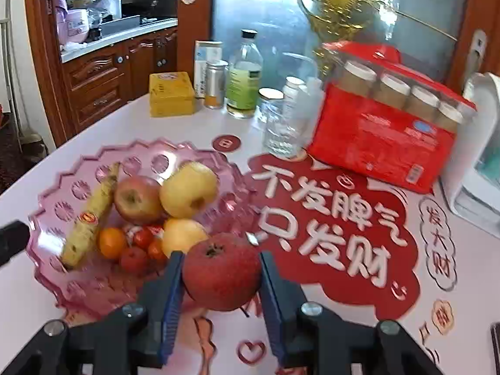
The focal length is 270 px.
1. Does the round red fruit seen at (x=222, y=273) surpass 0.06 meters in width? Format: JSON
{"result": false}
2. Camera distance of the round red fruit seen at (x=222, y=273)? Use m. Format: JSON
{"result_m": 0.095}
